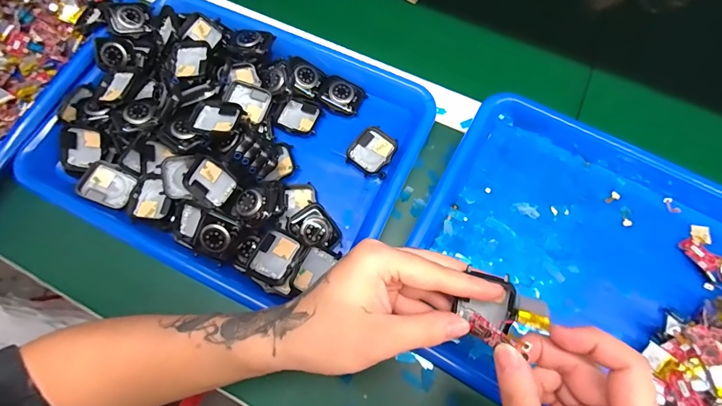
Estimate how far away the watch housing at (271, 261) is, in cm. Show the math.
Endpoints: (286, 234), (263, 280)
Real span ≈ 4.3 cm
Span in pixels = √((286 − 263)² + (280 − 234)²) = 51 px
Focal length ≈ 380 px
Depth = focal length × real span / span in pixels = 380 × 4.3 / 51 = 32.0 cm
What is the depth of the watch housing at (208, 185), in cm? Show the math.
Endpoints: (192, 167), (227, 199)
Real span ≈ 4.2 cm
Span in pixels = √((227 − 192)² + (199 − 167)²) = 47 px
Depth = focal length × real span / span in pixels = 380 × 4.2 / 47 = 34.0 cm
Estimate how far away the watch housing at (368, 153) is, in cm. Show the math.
Endpoints: (385, 133), (358, 168)
Real span ≈ 4.3 cm
Span in pixels = √((385 − 358)² + (168 − 133)²) = 44 px
Depth = focal length × real span / span in pixels = 380 × 4.3 / 44 = 37.1 cm
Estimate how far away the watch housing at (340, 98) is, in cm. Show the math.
Endpoints: (320, 85), (359, 106)
Real span ≈ 4.5 cm
Span in pixels = √((359 − 320)² + (106 − 85)²) = 44 px
Depth = focal length × real span / span in pixels = 380 × 4.5 / 44 = 38.9 cm
